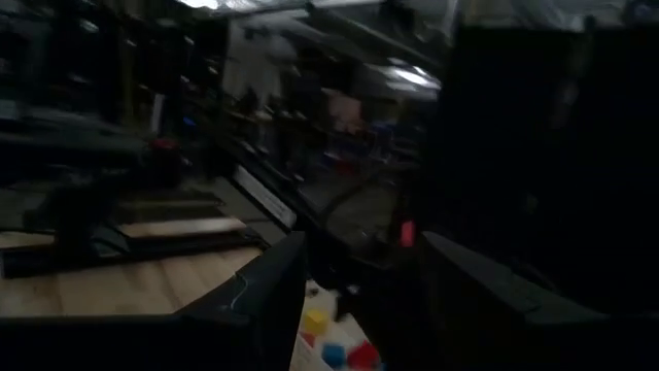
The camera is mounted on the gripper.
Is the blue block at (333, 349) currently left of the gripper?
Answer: Yes.
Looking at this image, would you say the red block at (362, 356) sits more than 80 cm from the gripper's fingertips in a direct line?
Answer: No.
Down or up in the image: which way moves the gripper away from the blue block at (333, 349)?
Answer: Up.
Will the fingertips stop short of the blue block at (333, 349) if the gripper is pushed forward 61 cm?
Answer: No.
